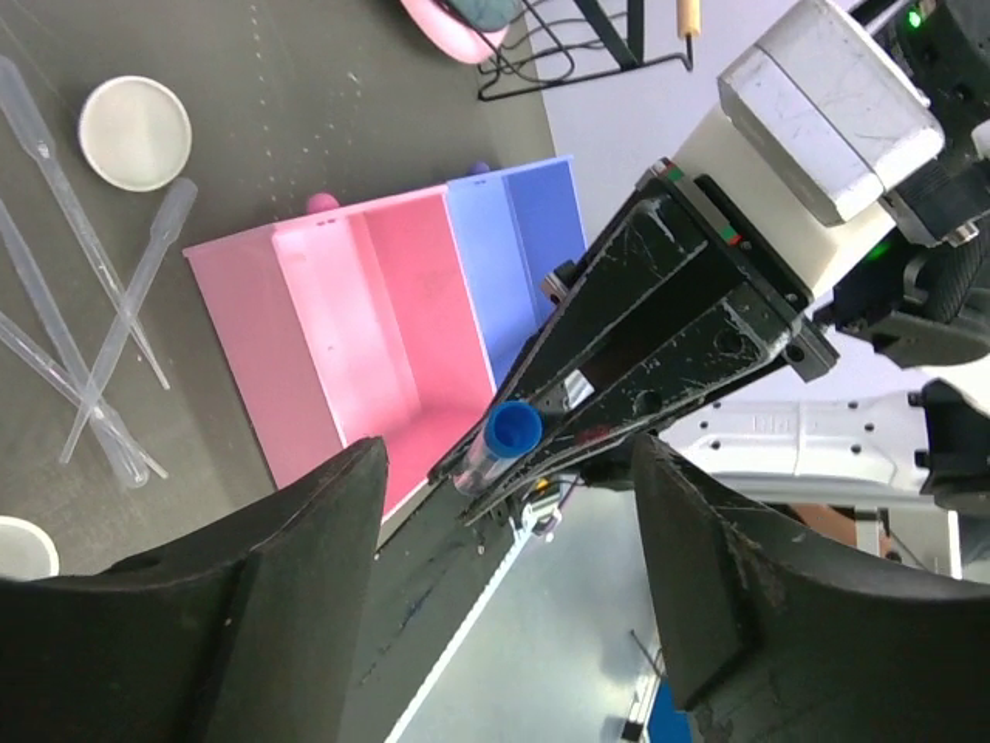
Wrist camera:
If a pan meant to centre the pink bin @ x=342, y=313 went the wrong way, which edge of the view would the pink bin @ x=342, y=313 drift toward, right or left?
Left
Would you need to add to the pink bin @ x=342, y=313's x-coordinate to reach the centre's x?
Yes
